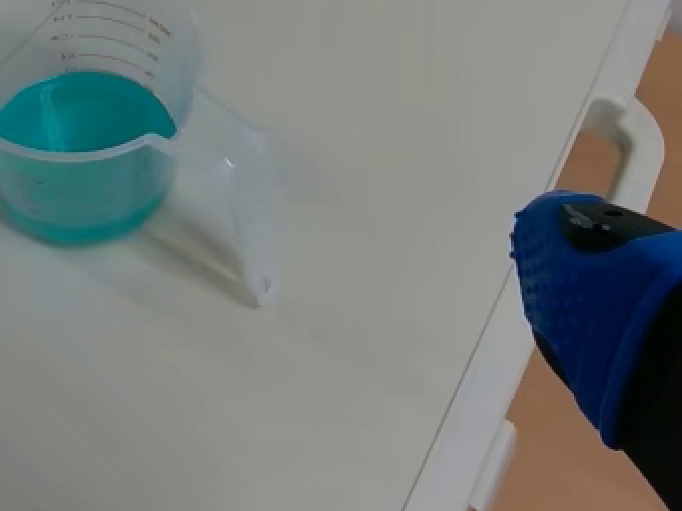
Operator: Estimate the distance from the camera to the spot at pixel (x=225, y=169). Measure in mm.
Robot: Roughly 275 mm.
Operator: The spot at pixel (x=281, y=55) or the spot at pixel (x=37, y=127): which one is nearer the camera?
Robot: Pretty sure it's the spot at pixel (x=37, y=127).
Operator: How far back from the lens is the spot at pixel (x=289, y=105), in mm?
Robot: Approximately 382 mm.
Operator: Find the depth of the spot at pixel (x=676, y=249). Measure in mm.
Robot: It's about 89 mm away.
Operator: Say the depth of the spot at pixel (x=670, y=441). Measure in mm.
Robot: Maybe 90 mm.
